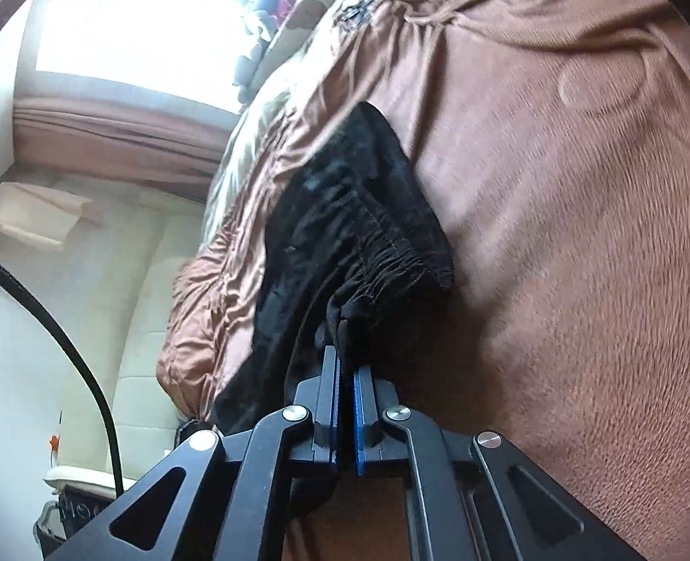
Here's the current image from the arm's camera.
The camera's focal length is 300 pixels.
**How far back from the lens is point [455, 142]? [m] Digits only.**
0.178

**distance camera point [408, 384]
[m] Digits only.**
0.160

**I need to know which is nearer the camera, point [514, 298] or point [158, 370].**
point [514, 298]

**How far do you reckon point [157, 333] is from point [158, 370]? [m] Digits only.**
0.356

